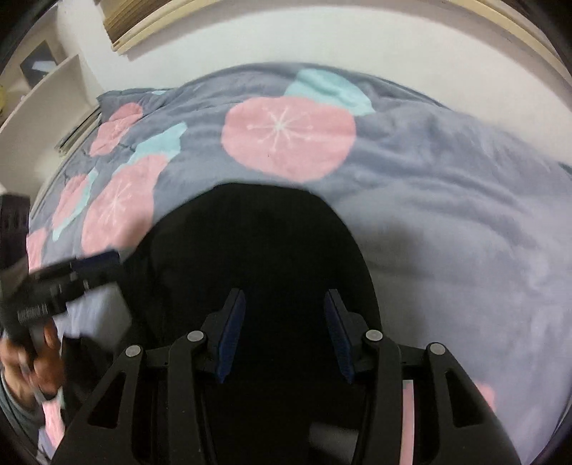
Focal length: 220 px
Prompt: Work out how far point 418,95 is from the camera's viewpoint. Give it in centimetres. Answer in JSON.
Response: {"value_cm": 27.5}

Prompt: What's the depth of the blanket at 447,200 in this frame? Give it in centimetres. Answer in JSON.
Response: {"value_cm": 20.3}

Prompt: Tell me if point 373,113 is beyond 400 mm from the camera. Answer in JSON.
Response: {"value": false}

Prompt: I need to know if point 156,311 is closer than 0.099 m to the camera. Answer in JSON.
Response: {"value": false}

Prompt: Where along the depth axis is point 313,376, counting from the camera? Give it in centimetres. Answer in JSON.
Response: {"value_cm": 13.9}

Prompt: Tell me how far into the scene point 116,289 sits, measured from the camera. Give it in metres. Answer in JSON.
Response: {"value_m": 0.230}

